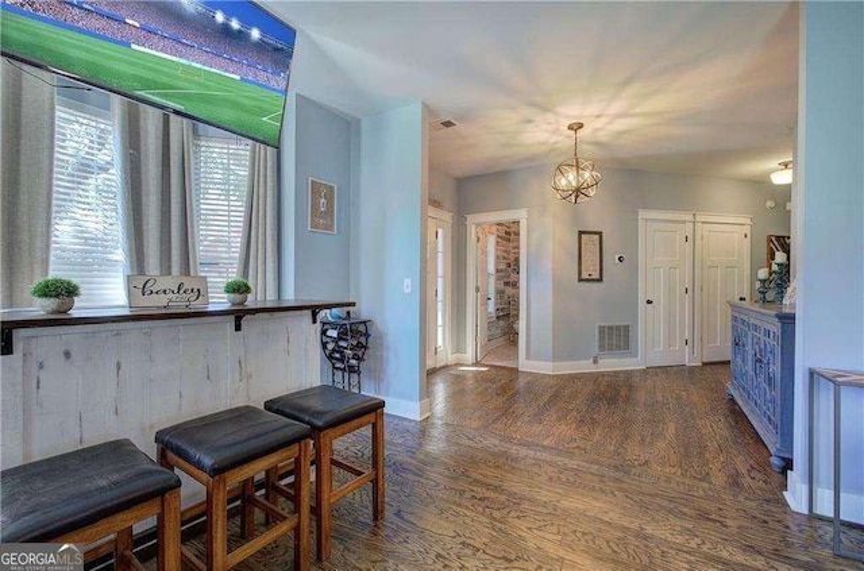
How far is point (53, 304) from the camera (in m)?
1.19
